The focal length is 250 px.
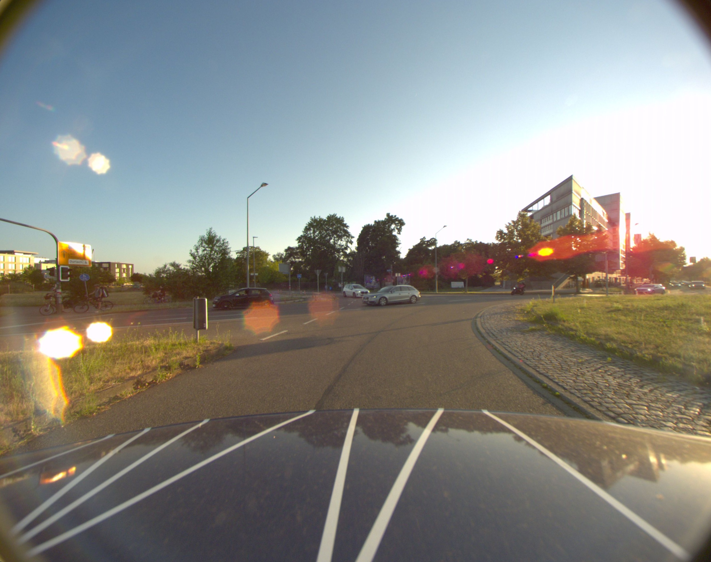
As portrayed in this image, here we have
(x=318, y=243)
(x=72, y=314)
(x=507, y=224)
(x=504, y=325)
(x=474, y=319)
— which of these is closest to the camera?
(x=504, y=325)

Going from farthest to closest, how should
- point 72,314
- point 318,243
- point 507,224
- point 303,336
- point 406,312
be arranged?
point 318,243, point 507,224, point 72,314, point 406,312, point 303,336

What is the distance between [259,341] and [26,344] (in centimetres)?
724

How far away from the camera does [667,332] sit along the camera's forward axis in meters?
6.30

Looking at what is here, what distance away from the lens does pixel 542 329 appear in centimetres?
771

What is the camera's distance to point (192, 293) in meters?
27.2

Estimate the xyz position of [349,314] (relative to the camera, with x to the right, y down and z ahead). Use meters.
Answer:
(-0.41, 1.65, 13.61)

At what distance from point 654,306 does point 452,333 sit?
10.7 m

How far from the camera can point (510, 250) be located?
40720 millimetres

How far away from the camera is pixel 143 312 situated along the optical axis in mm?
16858

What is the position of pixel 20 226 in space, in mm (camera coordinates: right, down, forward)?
(-19093, -3252, 14153)

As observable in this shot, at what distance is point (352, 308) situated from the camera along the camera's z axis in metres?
16.6

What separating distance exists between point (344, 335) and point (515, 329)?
17.6 ft

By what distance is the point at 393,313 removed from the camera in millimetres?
13320

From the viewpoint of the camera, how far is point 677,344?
5.17m

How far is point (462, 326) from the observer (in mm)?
9092

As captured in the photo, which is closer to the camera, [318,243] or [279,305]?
[279,305]

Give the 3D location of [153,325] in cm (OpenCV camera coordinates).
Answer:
(-904, 186, 1111)

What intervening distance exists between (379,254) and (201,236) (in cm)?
3013

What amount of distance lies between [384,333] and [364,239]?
4703 cm

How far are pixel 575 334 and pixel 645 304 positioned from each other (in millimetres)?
9756

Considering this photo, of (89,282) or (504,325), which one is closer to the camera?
(504,325)

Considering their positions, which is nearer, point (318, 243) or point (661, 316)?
point (661, 316)
